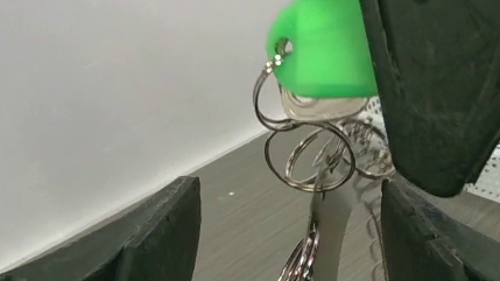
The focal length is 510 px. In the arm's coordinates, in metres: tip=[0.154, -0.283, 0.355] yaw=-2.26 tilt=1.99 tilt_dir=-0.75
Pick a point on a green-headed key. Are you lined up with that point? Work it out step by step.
Green-headed key: at (318, 44)
Spot straight below the gripper: below the picture
Error right in the picture: about 0.014 m
Error up in the picture: about -0.028 m (measured parallel to the ground, though from here the point appears above the landing spot)
Picture right, in the arm's axes = (cos(yaw), sin(yaw)) = (cos(-2.26), sin(-2.26)) = (-0.636, -0.772)
Picture up, in the arm's axes = (-sin(yaw), cos(yaw)) = (0.772, -0.636)
Move = error right * picture right + error up * picture up = 0.014 * (-0.636, -0.772) + (-0.028) * (0.772, -0.636) = (-0.031, 0.007) m
New position = tip + move = (0.154, -0.283) + (-0.031, 0.007) = (0.123, -0.276) m
Distance to move = sqrt((-0.031)^2 + 0.007^2) = 0.032 m
Lined up (within 0.02 m)? 0.032 >= 0.02, so no
